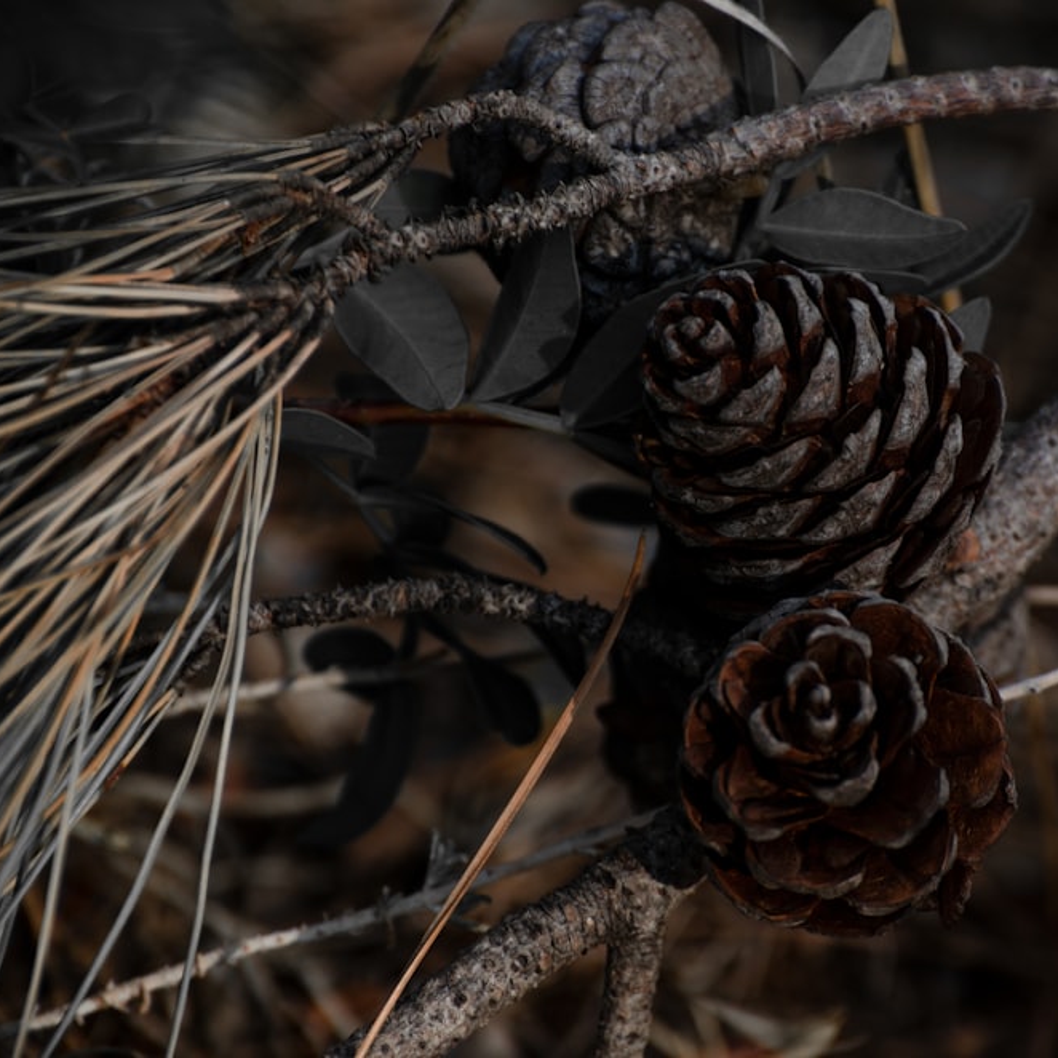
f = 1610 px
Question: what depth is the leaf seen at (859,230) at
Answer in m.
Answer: It's roughly 0.221 metres from the lens.

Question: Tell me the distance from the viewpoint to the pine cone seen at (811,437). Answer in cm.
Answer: Its depth is about 19.7 centimetres.

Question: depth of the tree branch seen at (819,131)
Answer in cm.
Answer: It's 21.4 centimetres away.

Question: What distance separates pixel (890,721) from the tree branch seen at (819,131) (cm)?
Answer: 7.9 centimetres or so.

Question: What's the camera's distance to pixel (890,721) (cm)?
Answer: It's 18.9 centimetres away.

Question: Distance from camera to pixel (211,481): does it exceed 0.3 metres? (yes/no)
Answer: no

